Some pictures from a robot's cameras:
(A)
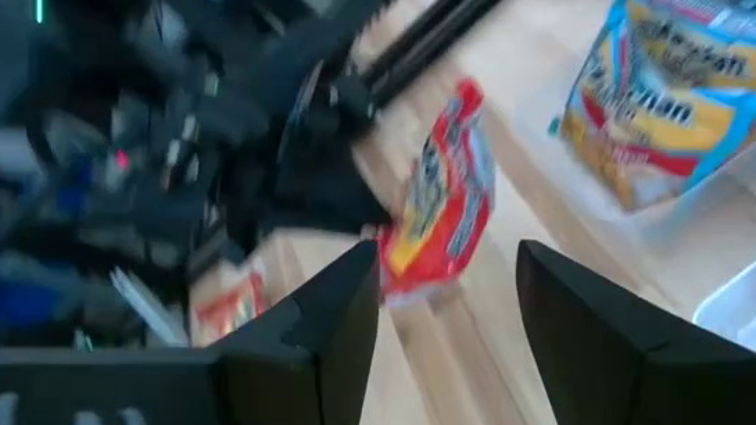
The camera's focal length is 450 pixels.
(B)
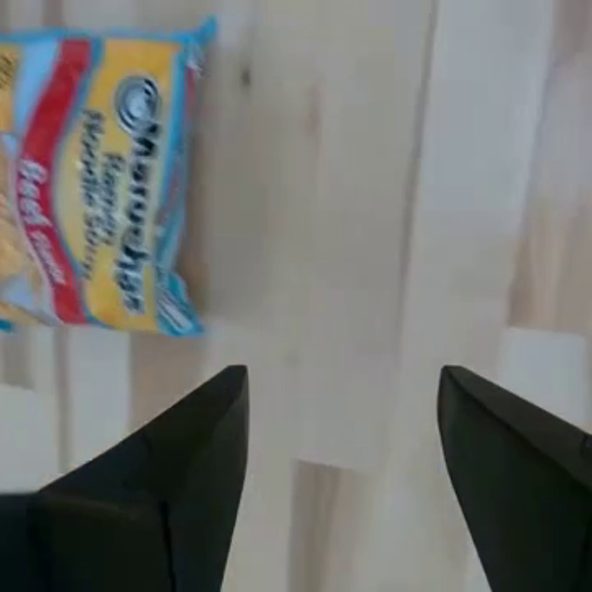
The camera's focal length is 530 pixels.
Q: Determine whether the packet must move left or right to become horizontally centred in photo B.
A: Right
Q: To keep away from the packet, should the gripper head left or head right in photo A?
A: Left
